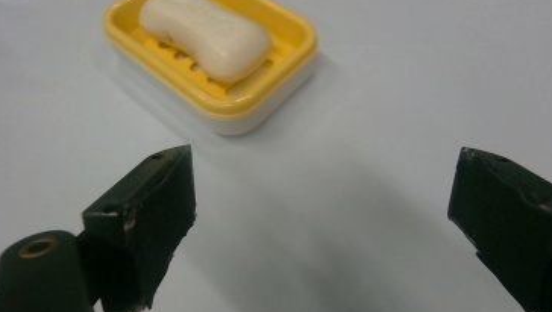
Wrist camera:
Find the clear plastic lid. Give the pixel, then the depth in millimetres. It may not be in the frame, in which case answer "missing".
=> missing
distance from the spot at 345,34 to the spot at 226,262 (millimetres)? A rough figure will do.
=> 198
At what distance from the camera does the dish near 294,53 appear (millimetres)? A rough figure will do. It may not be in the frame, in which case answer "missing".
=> 204
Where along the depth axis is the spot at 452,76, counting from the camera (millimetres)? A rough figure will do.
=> 245
